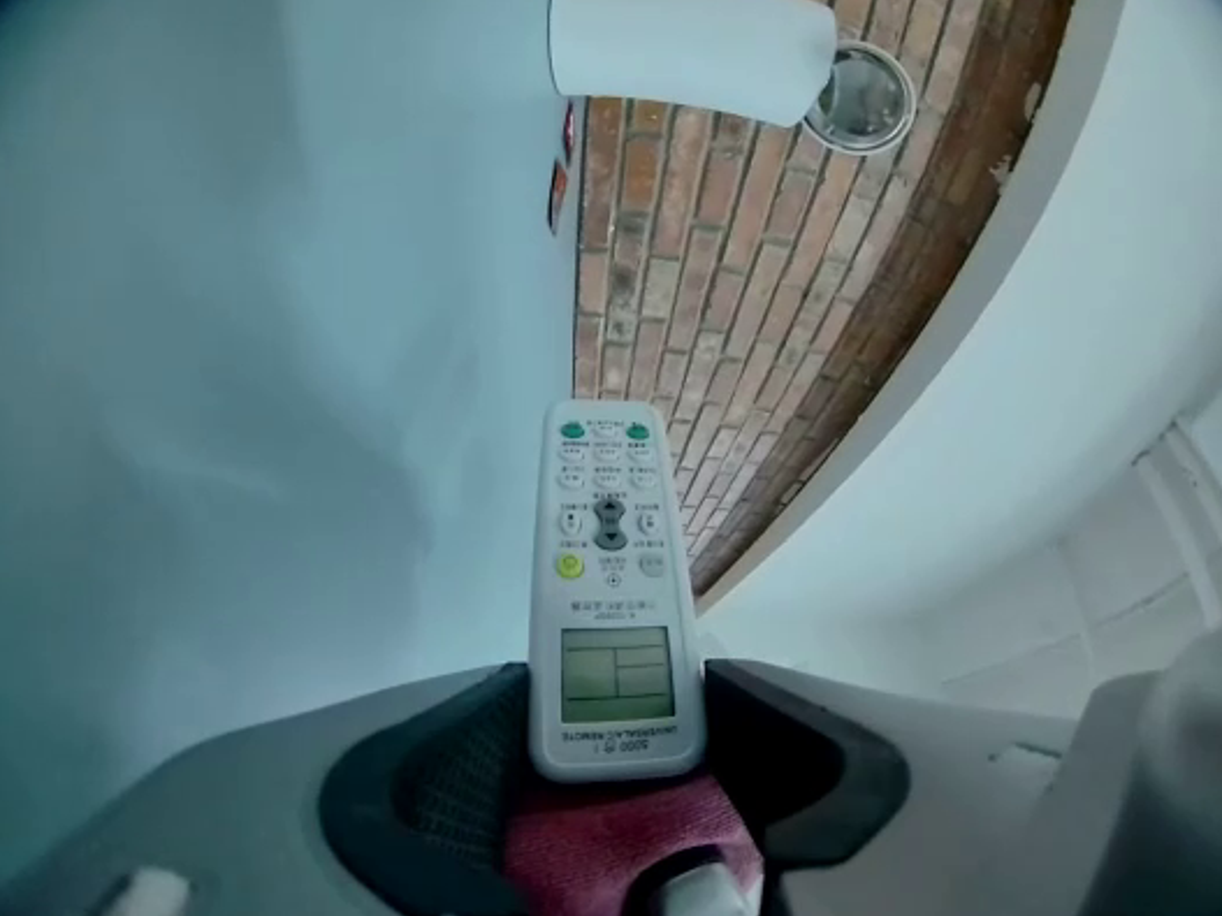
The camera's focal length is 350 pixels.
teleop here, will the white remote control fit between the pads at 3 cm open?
no
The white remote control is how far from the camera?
9.6 cm or so.
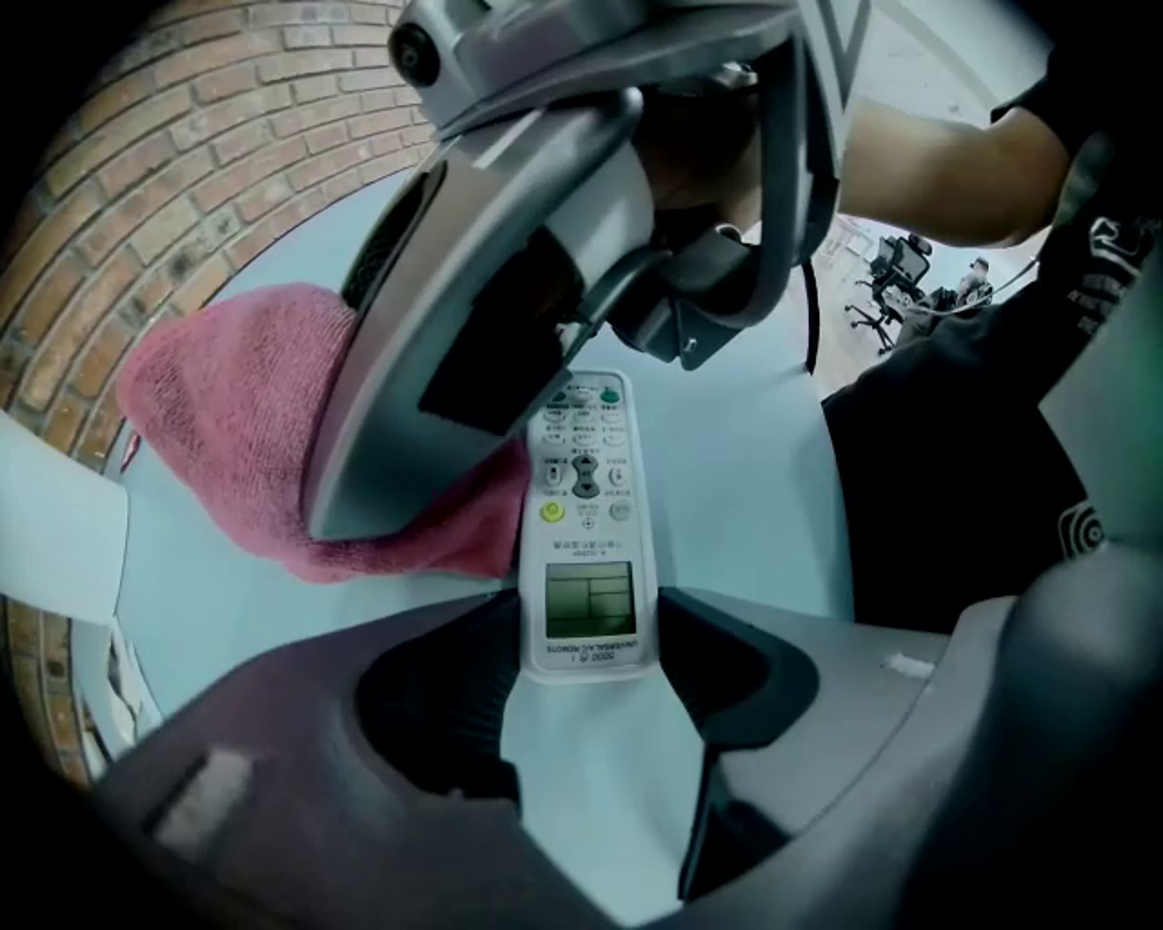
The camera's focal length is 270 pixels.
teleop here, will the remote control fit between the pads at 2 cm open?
no
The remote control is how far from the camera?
7.7 cm or so.
